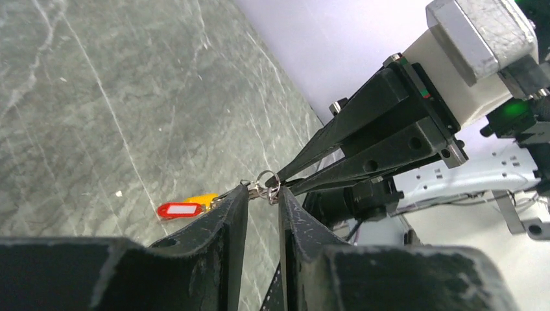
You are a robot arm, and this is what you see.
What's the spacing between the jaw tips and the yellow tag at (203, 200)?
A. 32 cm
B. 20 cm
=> B
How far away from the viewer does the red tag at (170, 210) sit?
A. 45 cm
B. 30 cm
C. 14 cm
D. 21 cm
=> B
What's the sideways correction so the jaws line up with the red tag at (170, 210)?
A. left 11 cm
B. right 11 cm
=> A
